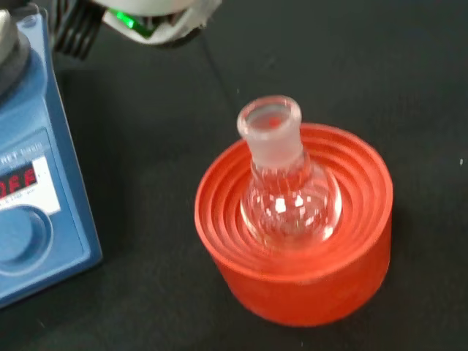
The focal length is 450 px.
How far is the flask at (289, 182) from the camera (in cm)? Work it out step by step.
True size ≈ 7.2 cm
Edge pixels: (286, 96), (293, 248)
Apparent size = √((293 − 286)² + (248 − 96)²) = 152 px
Distance from the camera = focal length × true size ÷ apparent size = 450 × 7.2 ÷ 152 = 21.3 cm
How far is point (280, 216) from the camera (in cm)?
20.7
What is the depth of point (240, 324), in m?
0.229
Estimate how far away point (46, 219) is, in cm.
26.0
